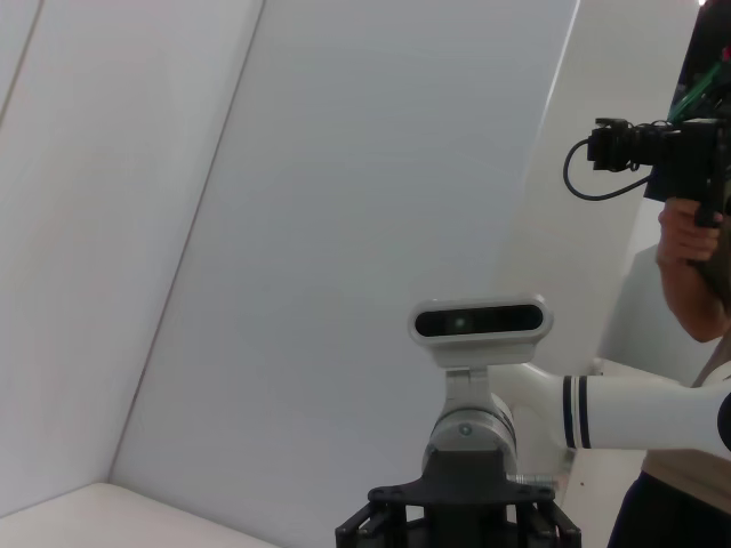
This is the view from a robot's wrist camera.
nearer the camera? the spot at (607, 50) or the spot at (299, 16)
The spot at (299, 16).
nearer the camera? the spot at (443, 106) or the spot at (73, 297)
The spot at (73, 297).
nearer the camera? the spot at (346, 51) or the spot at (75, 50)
The spot at (75, 50).
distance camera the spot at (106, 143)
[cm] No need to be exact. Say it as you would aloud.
Sixty-eight centimetres.
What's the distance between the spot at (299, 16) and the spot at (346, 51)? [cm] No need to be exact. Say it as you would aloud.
Eight centimetres.
